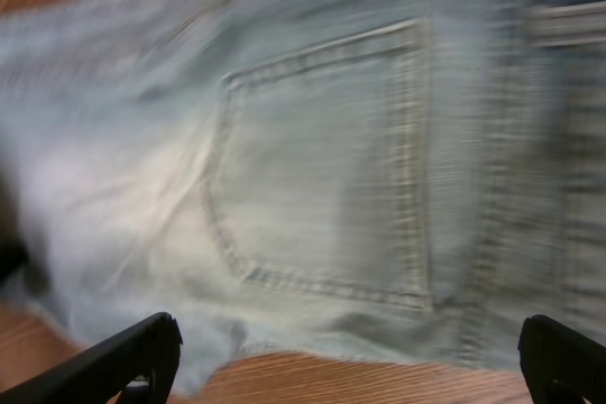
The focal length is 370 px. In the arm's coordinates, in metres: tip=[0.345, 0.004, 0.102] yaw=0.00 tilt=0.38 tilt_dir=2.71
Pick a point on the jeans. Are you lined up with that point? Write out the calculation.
Jeans: pixel (356, 178)
Spot straight below the gripper: (420, 212)
Error right in the image: about -0.037 m
Error up in the image: about 0.015 m
Image right, in the arm's axes = (cos(yaw), sin(yaw)) = (cos(0.00), sin(0.00)) = (1.000, 0.000)
Image up, in the arm's axes = (-sin(yaw), cos(yaw)) = (0.000, 1.000)
Move = error right * image right + error up * image up = -0.037 * (1.000, 0.000) + 0.015 * (0.000, 1.000) = (-0.037, 0.015) m
New position = tip + move = (0.345, 0.004) + (-0.037, 0.015) = (0.308, 0.019) m
Distance to move = sqrt((-0.037)^2 + 0.015^2) = 0.040 m
Lined up (within 0.02 m)? 0.040 >= 0.02, so no
